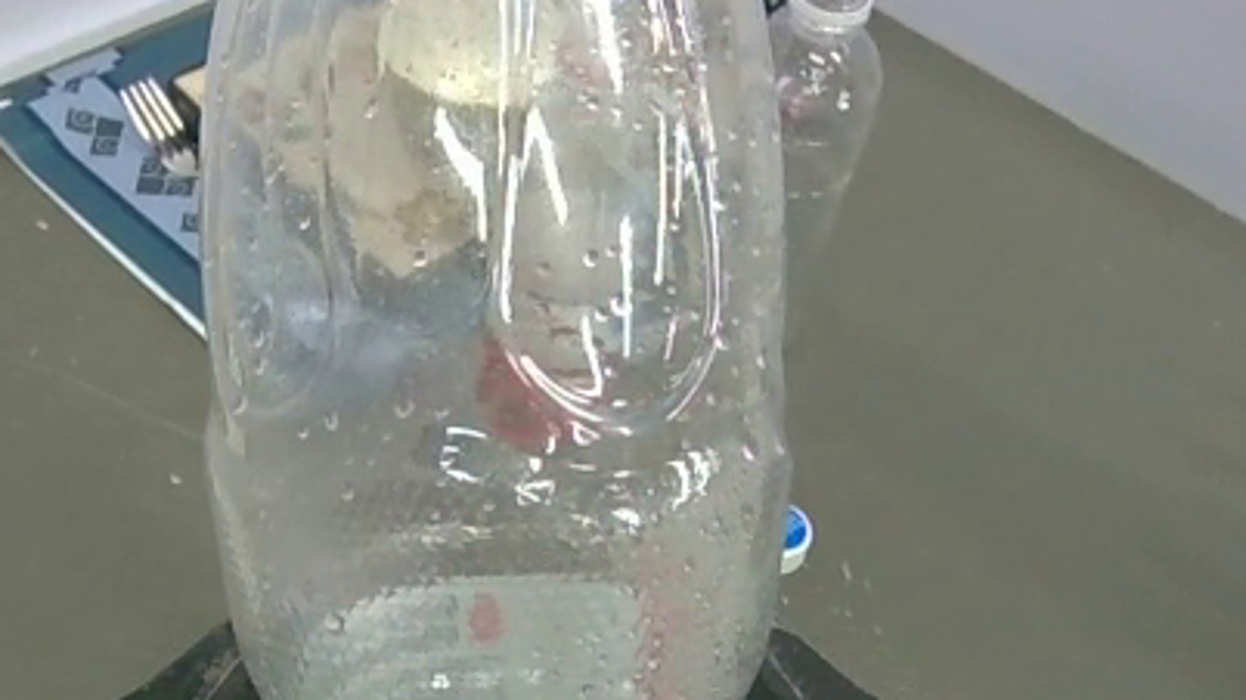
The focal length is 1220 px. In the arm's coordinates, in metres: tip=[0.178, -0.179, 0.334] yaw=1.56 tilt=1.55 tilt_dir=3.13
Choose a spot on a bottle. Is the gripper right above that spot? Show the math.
Bottle: at (494, 134)
Where the gripper would land: (507, 619)
Error right in the image ≈ -0.006 m
Error up in the image ≈ -0.002 m
Image right, in the arm's axes = (cos(yaw), sin(yaw)) = (cos(1.56), sin(1.56)) = (0.011, 1.000)
Image up, in the arm's axes = (-sin(yaw), cos(yaw)) = (-1.000, 0.011)
Move = error right × image right + error up × image up = -0.006 × (0.011, 1.000) + (-0.002) × (-1.000, 0.011) = (0.002, -0.006) m
Goal = tip + move = (0.178, -0.179) + (0.002, -0.006) = (0.180, -0.185) m
Distance to move = √(0.002² + (-0.006)²) = 0.006 m
Lined up (within 0.02 m)? 0.006 < 0.02, so yes
